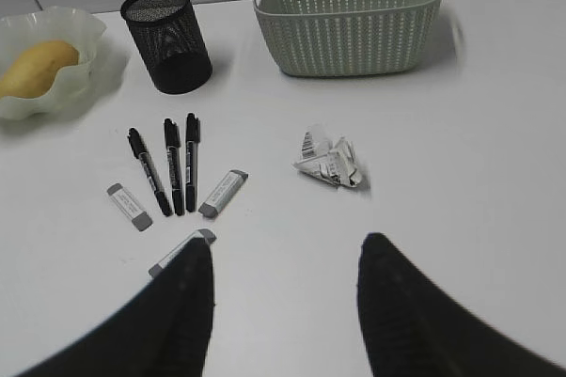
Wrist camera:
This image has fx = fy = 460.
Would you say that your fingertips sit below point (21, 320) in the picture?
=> no
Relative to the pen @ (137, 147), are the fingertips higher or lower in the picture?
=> lower
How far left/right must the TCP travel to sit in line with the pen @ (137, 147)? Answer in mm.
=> left: 151 millimeters
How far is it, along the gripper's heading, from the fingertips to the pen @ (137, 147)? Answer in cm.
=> about 36.3 centimeters
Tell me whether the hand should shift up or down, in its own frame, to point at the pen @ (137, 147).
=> down
